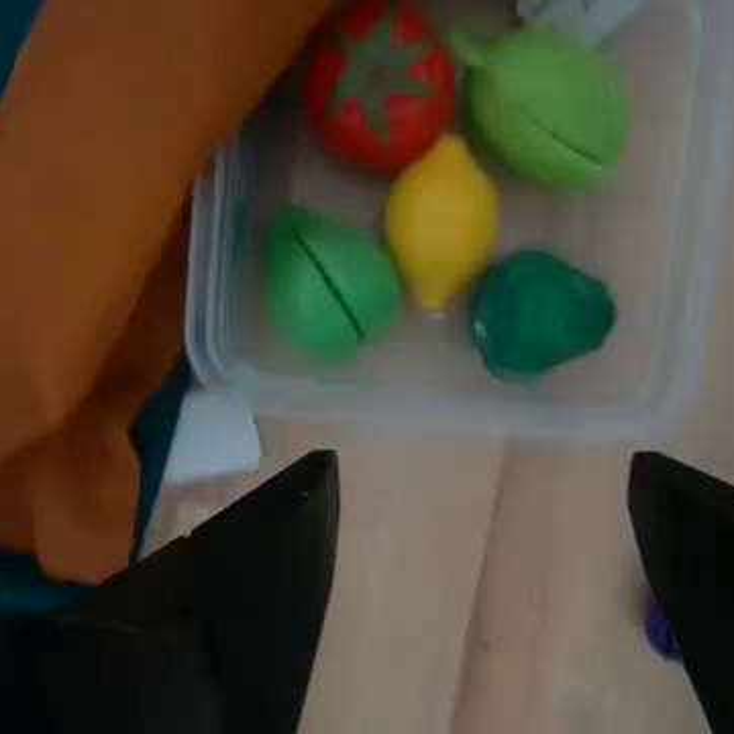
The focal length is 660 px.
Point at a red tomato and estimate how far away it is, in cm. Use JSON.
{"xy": [378, 82], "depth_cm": 21.9}
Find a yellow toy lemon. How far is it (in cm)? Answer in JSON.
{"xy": [443, 206], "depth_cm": 23.4}
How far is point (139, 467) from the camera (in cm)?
26.4
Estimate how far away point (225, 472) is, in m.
0.277
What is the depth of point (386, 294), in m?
0.237
